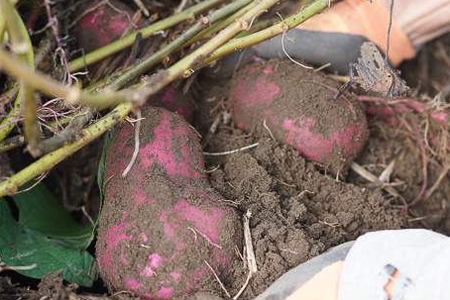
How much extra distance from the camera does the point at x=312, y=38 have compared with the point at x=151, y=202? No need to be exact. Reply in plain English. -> Depth-wise, the point at x=312, y=38 exceeds the point at x=151, y=202 by 13 centimeters.
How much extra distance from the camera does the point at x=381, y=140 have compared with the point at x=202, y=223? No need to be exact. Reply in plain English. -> Depth-wise, the point at x=381, y=140 exceeds the point at x=202, y=223 by 16 centimeters.
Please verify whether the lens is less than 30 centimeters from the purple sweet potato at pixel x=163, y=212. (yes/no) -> No
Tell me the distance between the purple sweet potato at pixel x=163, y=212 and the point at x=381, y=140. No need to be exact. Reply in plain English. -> The segment joining the purple sweet potato at pixel x=163, y=212 and the point at x=381, y=140 has a length of 26 centimeters.
